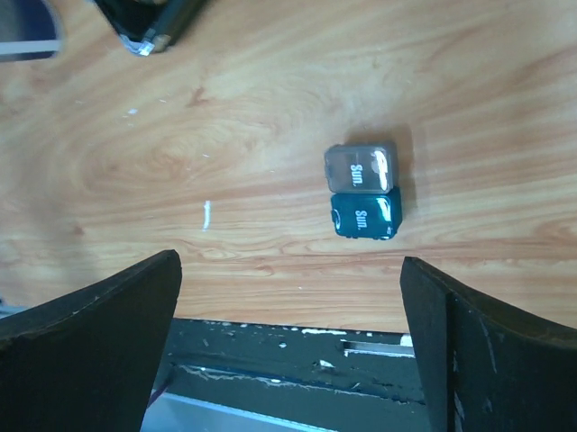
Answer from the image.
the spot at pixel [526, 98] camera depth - 18 centimetres.
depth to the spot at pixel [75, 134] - 38 centimetres.
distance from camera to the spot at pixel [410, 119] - 22 centimetres.
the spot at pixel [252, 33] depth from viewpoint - 24 centimetres.
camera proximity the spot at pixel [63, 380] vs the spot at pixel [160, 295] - The spot at pixel [63, 380].
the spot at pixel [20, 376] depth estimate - 7 centimetres.
